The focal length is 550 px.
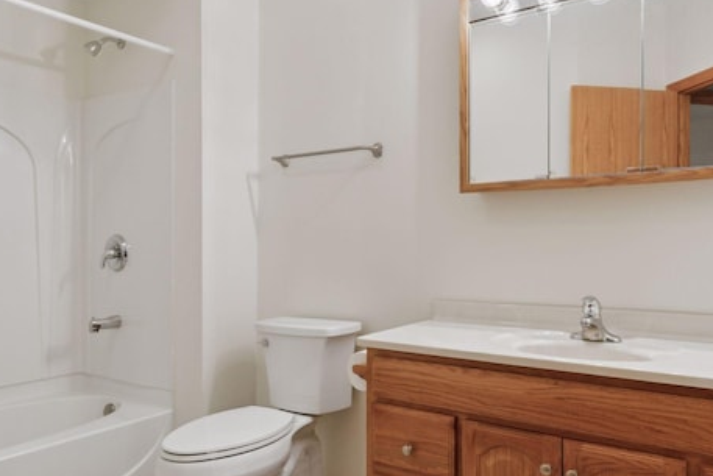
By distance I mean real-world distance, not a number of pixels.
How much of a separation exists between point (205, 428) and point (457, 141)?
139 cm

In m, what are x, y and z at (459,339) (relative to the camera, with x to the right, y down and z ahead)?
(0.32, 0.32, 1.67)

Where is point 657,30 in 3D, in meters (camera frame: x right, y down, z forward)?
(0.93, -0.64, 1.63)

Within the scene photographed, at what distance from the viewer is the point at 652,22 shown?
5.38ft

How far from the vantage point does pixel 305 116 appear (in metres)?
2.56

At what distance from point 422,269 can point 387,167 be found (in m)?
0.45

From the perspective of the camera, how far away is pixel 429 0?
2.16 m

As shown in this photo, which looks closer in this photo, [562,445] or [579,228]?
[562,445]

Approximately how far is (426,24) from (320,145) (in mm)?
690

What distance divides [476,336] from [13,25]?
275 cm

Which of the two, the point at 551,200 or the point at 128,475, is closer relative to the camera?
the point at 551,200

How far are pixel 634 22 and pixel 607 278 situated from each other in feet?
2.66

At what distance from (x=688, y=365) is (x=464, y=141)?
42.7 inches

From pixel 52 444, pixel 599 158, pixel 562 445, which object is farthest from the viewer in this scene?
pixel 52 444

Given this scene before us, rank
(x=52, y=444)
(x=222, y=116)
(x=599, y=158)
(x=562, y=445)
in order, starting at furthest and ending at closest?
(x=222, y=116) → (x=52, y=444) → (x=599, y=158) → (x=562, y=445)

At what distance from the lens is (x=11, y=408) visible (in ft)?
8.86

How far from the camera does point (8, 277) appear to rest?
286 centimetres

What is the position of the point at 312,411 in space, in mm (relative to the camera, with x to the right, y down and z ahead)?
(-170, 690, 2161)

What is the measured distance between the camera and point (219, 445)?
5.82ft

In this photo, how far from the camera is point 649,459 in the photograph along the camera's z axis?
3.91 ft

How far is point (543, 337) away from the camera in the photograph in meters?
1.70

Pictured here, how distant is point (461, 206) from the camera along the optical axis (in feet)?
6.73

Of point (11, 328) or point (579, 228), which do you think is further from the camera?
point (11, 328)
